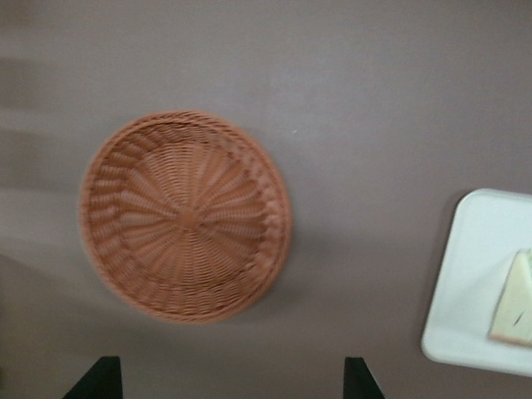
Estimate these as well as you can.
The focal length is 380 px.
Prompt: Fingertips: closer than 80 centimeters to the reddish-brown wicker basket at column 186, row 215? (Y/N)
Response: Y

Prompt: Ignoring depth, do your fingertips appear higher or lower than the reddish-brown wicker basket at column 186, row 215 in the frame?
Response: lower

